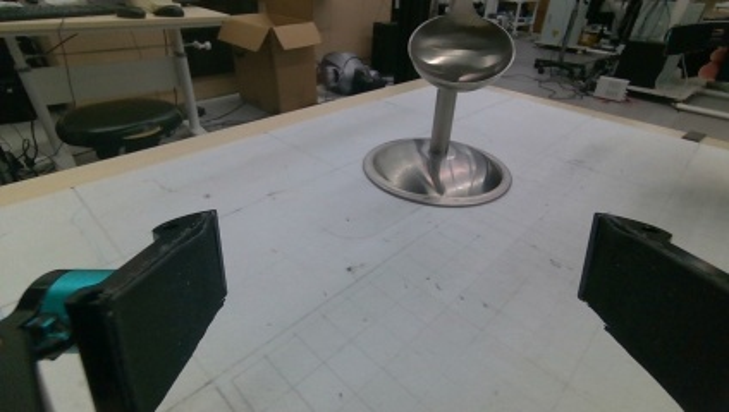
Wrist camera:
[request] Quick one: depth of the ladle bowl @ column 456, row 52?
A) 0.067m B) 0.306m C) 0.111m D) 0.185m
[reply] B
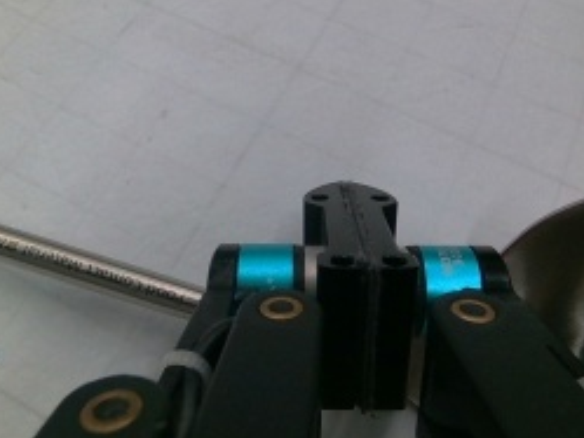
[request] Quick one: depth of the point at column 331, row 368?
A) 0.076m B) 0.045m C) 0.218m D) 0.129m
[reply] A
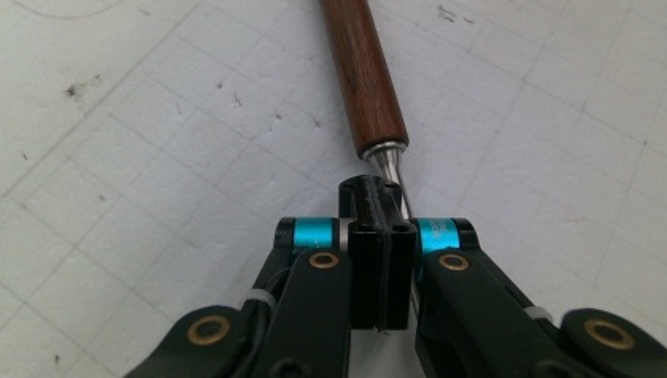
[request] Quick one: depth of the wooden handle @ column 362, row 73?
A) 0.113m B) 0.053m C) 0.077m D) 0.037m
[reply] A
